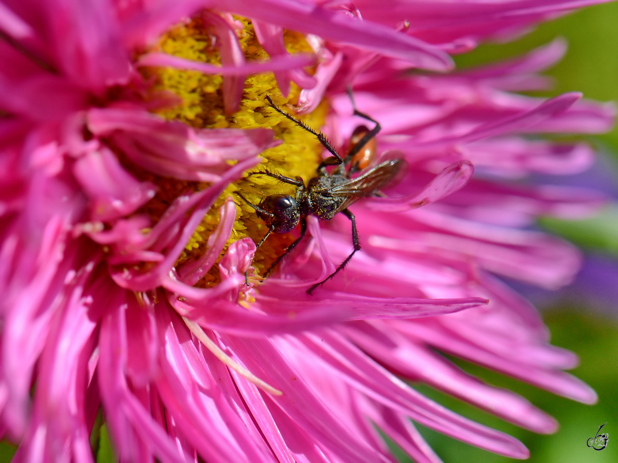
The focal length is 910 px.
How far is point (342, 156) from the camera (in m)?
0.066
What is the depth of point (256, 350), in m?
0.055
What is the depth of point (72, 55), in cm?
4.5
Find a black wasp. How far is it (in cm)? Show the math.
Position in the image: (325, 188)
Endpoints: (257, 246), (379, 129)
Apparent size = √((379 - 257)² + (246 - 129)²) = 169 px
Actual size ≈ 1.2 cm
Depth = focal length · actual size / apparent size = 910 · 1.2 / 169 = 6.5 cm
